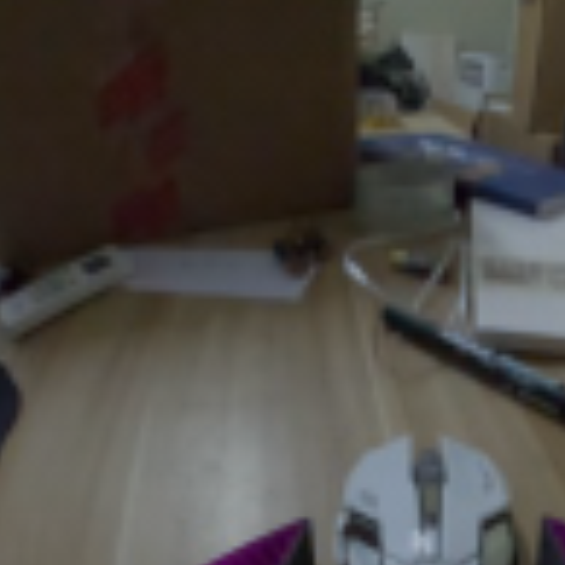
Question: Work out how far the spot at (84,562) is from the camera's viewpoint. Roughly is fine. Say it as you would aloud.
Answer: eight inches

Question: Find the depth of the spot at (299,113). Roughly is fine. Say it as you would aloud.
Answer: nineteen inches

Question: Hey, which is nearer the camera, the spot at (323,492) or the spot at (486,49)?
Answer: the spot at (323,492)

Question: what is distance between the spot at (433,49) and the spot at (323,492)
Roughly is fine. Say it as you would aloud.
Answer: one hundred forty-one inches

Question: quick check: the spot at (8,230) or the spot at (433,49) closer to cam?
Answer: the spot at (8,230)

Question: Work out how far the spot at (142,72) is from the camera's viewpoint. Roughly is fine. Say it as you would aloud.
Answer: seventeen inches

